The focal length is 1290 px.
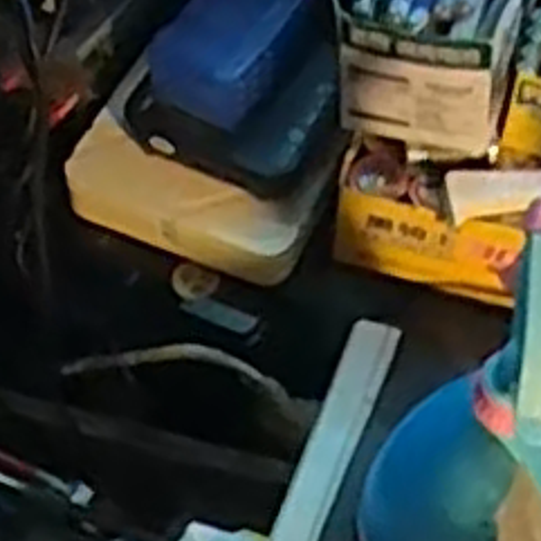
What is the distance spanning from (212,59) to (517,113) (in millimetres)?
166

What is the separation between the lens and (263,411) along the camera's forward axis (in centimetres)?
69.3

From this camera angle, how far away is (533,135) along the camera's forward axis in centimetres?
68.9

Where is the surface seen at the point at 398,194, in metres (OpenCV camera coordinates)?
(0.068, -0.041, 0.693)

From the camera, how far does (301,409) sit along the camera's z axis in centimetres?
69.3

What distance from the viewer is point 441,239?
690mm

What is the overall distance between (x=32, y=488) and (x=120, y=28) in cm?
29.7

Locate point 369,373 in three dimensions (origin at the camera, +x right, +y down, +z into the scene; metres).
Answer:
(0.052, 0.055, 0.691)

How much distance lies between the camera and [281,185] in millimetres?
714

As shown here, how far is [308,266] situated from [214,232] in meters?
0.08

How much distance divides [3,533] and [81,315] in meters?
0.15

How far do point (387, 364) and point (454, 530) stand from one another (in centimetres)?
15.6

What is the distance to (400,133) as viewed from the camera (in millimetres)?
672

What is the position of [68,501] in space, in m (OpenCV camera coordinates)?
(-0.128, 0.147, 0.814)

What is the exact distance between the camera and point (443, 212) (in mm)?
681

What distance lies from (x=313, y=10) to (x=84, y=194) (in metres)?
0.17

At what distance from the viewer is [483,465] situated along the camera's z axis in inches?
20.68

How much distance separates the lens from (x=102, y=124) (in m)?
0.75
